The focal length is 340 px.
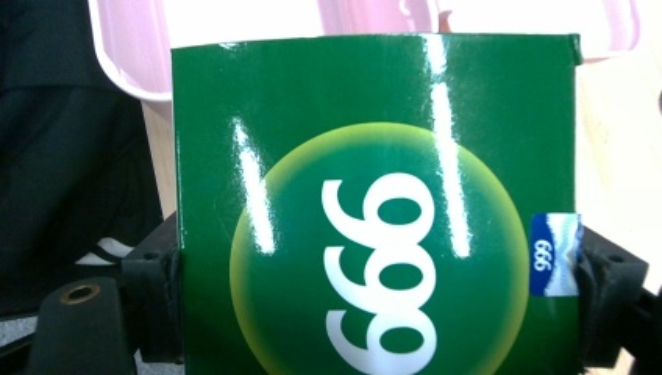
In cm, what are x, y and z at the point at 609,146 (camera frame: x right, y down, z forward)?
(28.1, -4.1, 33.9)

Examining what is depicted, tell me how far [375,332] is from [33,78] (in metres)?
0.310

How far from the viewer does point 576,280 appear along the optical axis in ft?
0.219

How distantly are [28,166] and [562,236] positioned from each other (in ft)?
1.082

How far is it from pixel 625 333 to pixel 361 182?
5.9cm

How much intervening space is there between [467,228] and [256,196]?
1.62 inches

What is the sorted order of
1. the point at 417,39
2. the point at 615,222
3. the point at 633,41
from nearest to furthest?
the point at 417,39
the point at 633,41
the point at 615,222

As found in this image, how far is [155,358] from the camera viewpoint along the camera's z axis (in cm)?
6.9

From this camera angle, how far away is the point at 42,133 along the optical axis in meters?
0.253

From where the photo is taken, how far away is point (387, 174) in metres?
0.064

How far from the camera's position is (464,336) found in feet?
0.218

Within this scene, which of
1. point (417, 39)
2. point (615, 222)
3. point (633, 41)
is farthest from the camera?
point (615, 222)

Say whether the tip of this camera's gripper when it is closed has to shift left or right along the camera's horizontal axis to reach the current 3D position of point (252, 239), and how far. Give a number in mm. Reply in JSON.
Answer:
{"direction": "left", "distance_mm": 24}

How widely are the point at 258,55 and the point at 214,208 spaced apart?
0.100 ft

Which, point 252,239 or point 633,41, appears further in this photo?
point 633,41

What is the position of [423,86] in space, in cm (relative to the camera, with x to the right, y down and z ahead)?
(1.7, -1.9, 6.3)

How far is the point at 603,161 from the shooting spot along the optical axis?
33.6 centimetres

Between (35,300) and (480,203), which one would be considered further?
(35,300)

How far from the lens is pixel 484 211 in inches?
2.56

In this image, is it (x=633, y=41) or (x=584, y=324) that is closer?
(x=584, y=324)

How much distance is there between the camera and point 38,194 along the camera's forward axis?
0.255m

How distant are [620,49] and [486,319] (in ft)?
0.843

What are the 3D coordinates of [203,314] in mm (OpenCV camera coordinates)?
(-26, 26, 68)

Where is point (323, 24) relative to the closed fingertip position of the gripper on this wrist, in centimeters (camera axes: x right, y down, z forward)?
(-1.4, -14.8, 18.1)

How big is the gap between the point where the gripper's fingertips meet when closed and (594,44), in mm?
242

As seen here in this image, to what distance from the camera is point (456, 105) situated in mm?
64

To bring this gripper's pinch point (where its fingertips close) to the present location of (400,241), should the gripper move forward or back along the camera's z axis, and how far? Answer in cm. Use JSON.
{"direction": "back", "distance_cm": 4.7}
